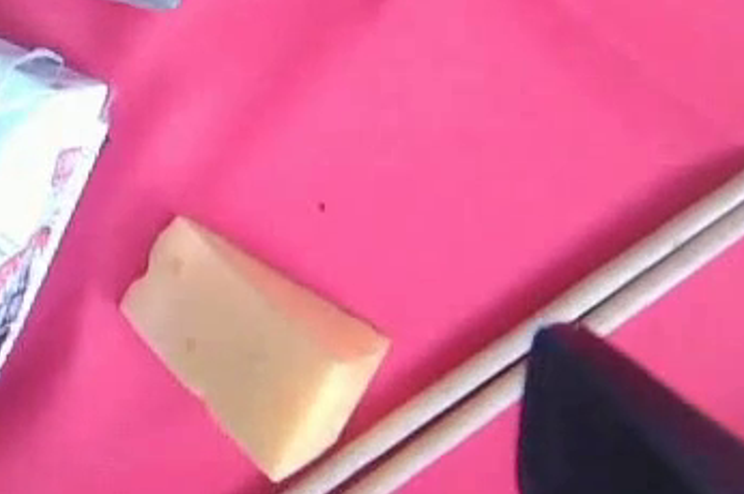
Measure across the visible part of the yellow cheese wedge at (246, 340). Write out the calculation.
True size ≈ 3.8 cm
Opposite edges: (209, 404), (283, 278)
Size in pixels = √((283 − 209)² + (404 − 278)²) = 146 px
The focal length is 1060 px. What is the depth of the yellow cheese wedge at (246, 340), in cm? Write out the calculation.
Distance from the camera = focal length × true size / size in pixels = 1060 × 3.8 / 146 = 27.6 cm
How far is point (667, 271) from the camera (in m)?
0.276
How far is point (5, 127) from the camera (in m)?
0.250
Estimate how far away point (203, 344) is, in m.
0.274
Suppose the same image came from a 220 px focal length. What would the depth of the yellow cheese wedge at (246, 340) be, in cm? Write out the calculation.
Distance from the camera = focal length × true size / size in pixels = 220 × 3.8 / 146 = 5.7 cm
